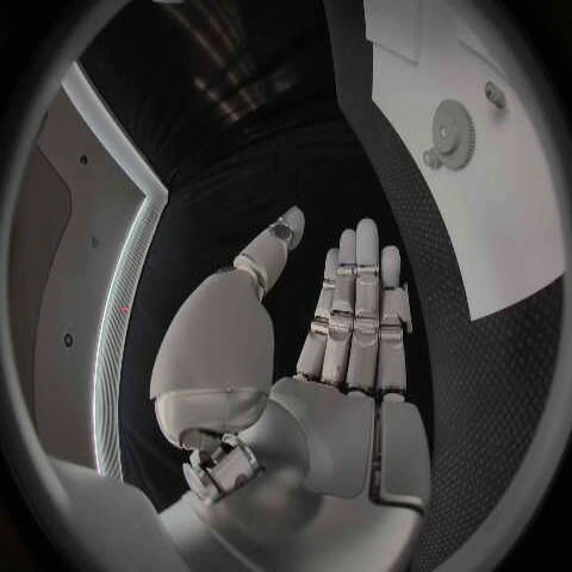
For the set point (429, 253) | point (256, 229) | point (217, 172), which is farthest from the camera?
point (217, 172)

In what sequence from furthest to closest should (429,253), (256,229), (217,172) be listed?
(217,172)
(256,229)
(429,253)

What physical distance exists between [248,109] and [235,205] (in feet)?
2.522

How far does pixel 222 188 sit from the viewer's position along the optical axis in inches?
44.15

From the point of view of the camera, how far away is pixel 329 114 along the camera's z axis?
1014mm

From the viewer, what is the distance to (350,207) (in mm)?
753

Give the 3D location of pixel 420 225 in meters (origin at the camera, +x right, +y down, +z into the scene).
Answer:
(0.203, -0.074, 0.193)

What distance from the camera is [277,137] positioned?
1.124m

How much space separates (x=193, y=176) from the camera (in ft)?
4.506

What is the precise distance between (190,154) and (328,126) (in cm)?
137.0

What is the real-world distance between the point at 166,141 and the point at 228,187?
2.972ft

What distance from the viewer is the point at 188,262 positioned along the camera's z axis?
0.989 metres

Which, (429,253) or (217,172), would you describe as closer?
(429,253)

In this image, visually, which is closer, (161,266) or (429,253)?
(429,253)

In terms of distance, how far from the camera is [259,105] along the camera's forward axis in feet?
3.321

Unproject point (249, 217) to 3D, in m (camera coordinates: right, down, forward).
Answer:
(-0.229, -0.332, 0.929)

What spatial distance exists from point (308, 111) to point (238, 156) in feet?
2.251

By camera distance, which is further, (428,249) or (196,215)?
(196,215)

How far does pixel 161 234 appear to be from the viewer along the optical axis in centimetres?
125.8

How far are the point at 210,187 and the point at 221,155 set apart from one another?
0.355 m

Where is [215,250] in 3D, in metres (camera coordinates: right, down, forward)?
(-0.449, -0.175, 0.937)

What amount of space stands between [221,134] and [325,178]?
112.5 centimetres

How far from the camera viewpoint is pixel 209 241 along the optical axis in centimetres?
98.0
